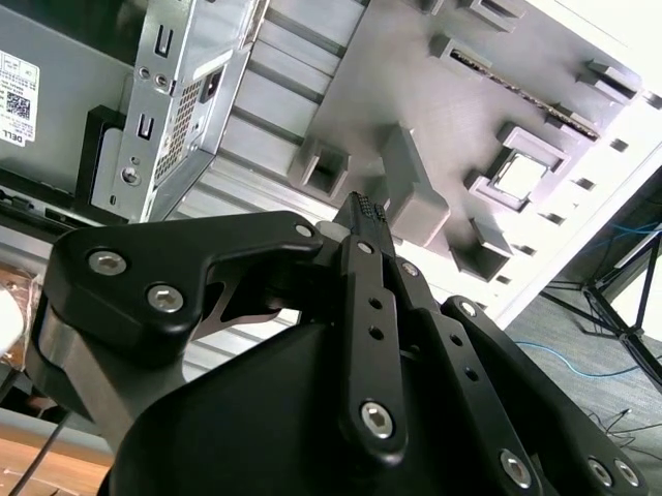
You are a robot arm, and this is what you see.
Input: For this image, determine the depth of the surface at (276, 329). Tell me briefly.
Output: The camera is 474 mm from the surface at (276, 329).
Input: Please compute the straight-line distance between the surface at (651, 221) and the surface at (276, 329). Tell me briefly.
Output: They're about 1377 mm apart.
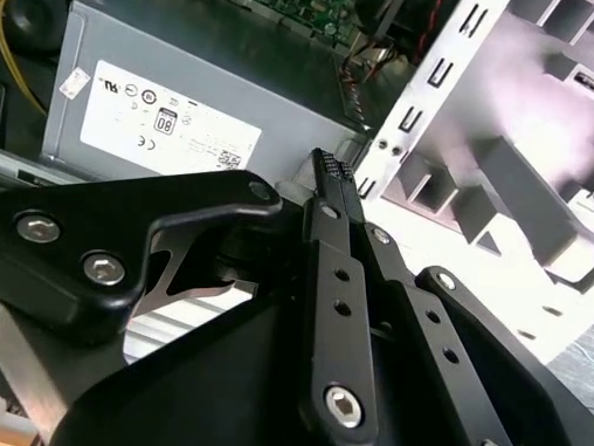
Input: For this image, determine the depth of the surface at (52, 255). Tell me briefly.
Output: The camera is 71 mm from the surface at (52, 255).
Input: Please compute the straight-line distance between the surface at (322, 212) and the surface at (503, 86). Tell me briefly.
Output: They're about 295 mm apart.
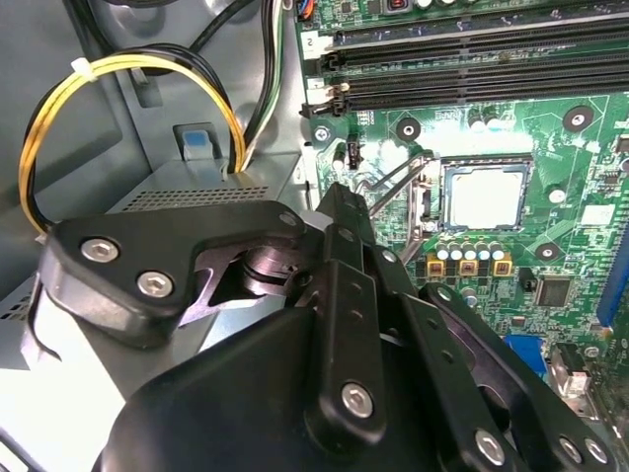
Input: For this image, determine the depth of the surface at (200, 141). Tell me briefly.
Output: The camera is 230 mm from the surface at (200, 141).
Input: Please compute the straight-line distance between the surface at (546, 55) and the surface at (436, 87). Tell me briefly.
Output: They're about 46 mm apart.
